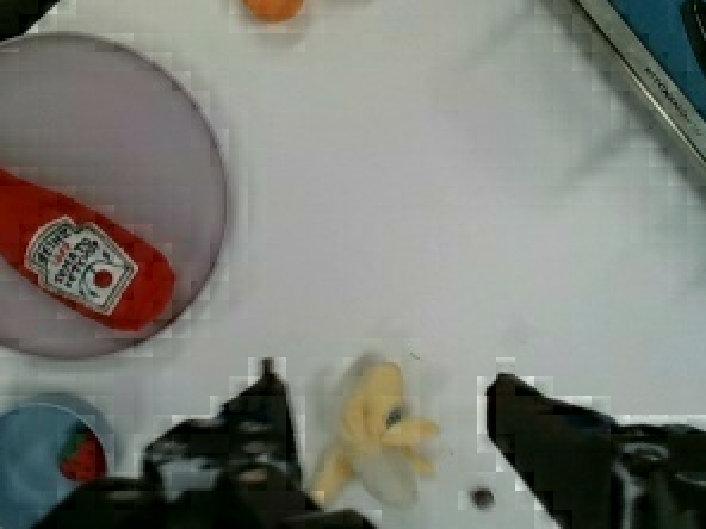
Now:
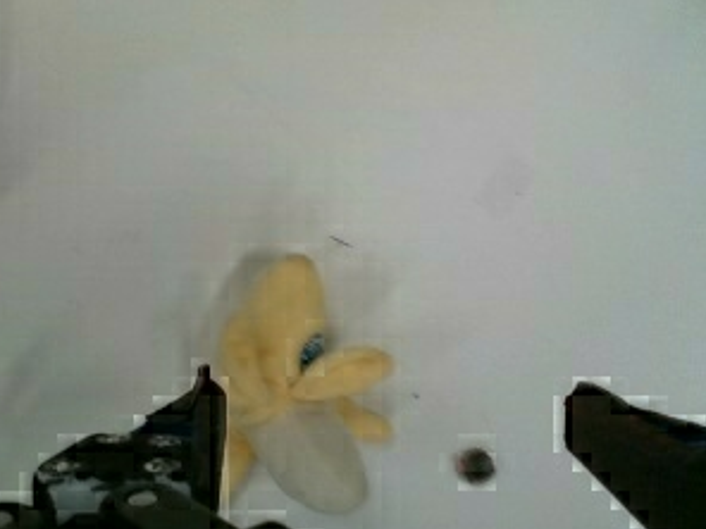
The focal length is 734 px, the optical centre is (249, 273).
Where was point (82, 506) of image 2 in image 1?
on the gripper
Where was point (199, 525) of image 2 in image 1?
on the gripper
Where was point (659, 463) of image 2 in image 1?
on the gripper
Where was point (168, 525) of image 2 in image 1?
on the gripper
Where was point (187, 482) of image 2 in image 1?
on the gripper
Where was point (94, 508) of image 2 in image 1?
on the gripper
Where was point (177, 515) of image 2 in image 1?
on the gripper
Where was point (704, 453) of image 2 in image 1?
on the gripper
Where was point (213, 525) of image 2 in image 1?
on the gripper
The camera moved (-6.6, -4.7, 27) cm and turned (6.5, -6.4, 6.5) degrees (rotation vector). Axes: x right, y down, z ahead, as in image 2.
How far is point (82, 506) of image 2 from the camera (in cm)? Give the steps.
Match in image 1: it moves with the camera, so can't triangulate
Depth ≈ 10.7 cm
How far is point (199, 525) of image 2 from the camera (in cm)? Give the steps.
Match in image 1: it moves with the camera, so can't triangulate
Depth ≈ 9.5 cm
